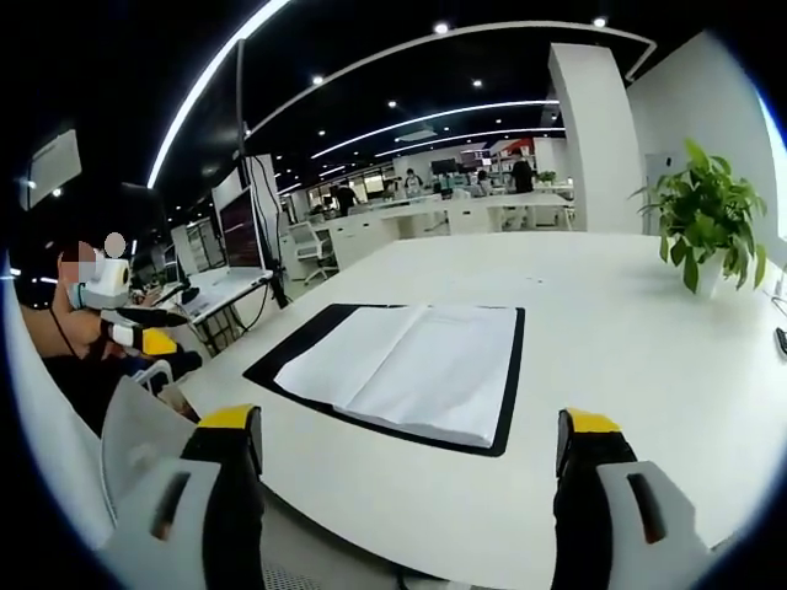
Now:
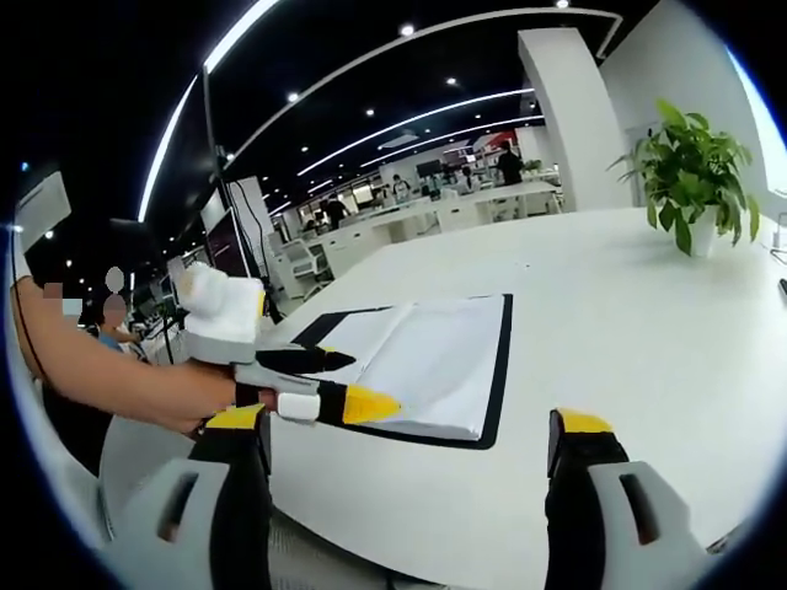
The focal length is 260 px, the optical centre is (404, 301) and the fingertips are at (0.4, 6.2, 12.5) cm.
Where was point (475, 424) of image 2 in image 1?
[487, 432]
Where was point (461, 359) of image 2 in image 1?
[475, 368]
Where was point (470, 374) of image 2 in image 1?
[483, 384]
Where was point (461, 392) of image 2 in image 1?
[475, 401]
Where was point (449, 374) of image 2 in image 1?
[463, 381]
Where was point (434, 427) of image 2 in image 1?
[448, 432]
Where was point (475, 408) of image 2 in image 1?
[487, 417]
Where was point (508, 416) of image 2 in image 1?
[518, 428]
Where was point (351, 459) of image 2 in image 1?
[361, 456]
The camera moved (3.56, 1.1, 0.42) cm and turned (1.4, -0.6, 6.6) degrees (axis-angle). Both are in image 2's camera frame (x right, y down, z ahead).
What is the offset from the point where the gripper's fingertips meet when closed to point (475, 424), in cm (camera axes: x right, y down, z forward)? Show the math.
Same point in image 1: (487, 432)
Lens distortion: too large to triangulate
Depth ≈ 22.7 cm
Right of the camera ≈ 6.9 cm
Down from the camera ≈ 12.1 cm
From the fingertips = (right, down, depth) - fingertips = (6.9, 12.1, 22.7) - (0.4, 6.2, 12.5) = (6.5, 5.9, 10.2) cm
Would the fingertips close on that exact spot? no
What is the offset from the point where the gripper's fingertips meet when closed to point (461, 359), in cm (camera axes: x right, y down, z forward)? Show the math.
Same point in image 1: (475, 368)
Lens distortion: too large to triangulate
Depth ≈ 33.0 cm
Right of the camera ≈ 7.5 cm
Down from the camera ≈ 7.6 cm
From the fingertips = (right, down, depth) - fingertips = (7.5, 7.6, 33.0) - (0.4, 6.2, 12.5) = (7.1, 1.4, 20.5) cm
Would the fingertips close on that exact spot? no
